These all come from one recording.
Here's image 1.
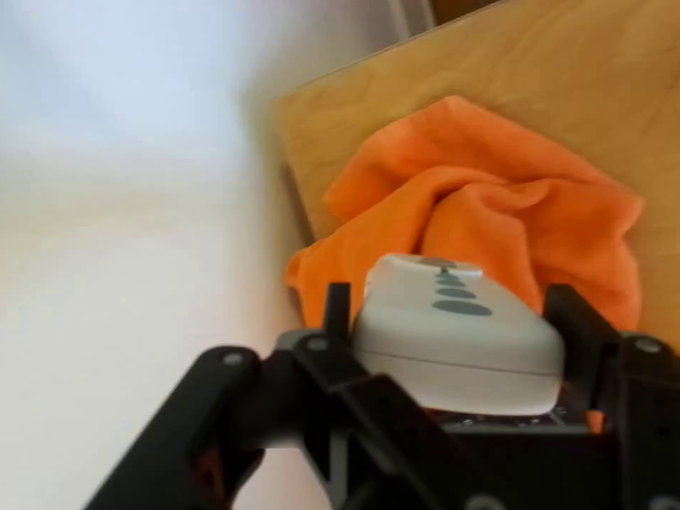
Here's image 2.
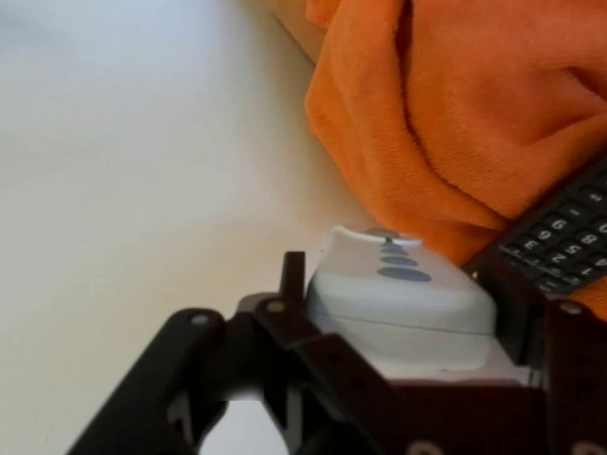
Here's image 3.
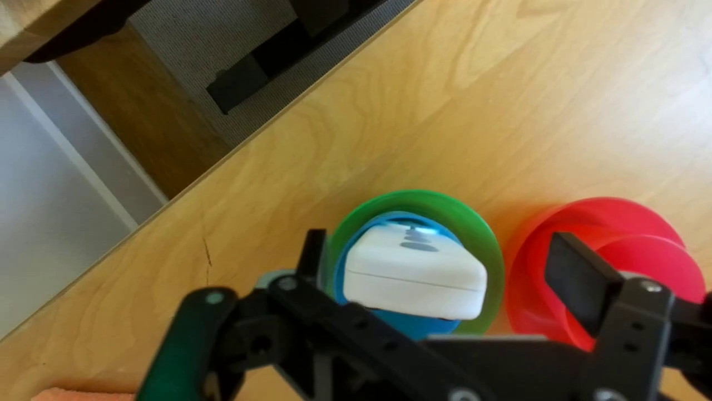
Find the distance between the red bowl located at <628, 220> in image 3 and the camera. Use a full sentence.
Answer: The red bowl located at <628, 220> in image 3 has a depth from the camera of 0.254 meters.
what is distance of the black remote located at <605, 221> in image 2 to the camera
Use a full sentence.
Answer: From the lens, the black remote located at <605, 221> in image 2 is about 0.208 meters away.
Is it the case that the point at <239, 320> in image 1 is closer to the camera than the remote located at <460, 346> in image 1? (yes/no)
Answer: No.
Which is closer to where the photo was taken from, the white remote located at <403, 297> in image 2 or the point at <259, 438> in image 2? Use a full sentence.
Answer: Out of the white remote located at <403, 297> in image 2 and the point at <259, 438> in image 2, closest to the camera is the white remote located at <403, 297> in image 2.
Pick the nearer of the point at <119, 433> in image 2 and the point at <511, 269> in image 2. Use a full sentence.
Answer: In the depth comparison of the point at <119, 433> in image 2 and the point at <511, 269> in image 2, the closer one is the point at <119, 433> in image 2.
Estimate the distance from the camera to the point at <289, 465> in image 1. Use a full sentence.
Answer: The estimated depth of the point at <289, 465> in image 1 from the camera is 0.502 meters.
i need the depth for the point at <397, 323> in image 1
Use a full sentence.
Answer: The point at <397, 323> in image 1 appears at a camera distance of 0.137 meters.
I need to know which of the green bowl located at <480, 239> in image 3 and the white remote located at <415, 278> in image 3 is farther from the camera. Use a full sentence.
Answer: Between the green bowl located at <480, 239> in image 3 and the white remote located at <415, 278> in image 3, the object deeper in the scene is the green bowl.
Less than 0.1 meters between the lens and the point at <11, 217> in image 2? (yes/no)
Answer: No.
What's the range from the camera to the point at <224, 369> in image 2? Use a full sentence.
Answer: The distance from the camera to the point at <224, 369> in image 2 is 0.113 meters.
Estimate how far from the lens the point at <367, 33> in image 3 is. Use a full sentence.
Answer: Looking through the camera, the point at <367, 33> in image 3 is about 1.024 meters away.
